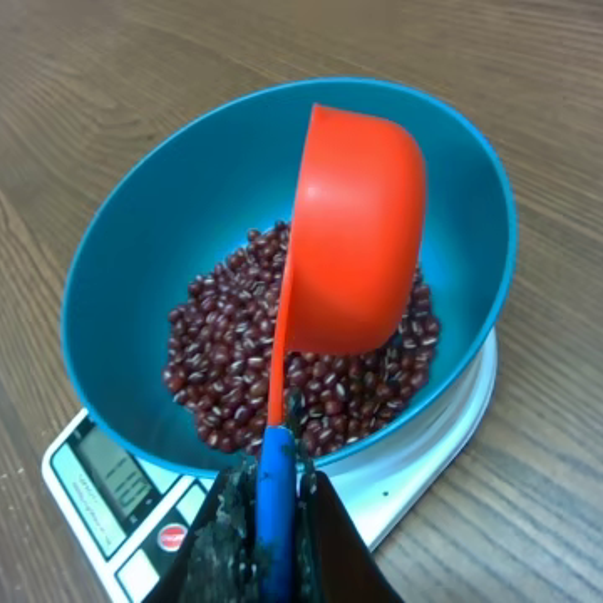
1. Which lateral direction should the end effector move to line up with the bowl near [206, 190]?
left
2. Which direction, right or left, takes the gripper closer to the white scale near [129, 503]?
left
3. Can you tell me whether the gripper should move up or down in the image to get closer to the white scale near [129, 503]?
down
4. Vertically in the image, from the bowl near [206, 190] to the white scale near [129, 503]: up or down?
down
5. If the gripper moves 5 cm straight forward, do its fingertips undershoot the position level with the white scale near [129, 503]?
yes
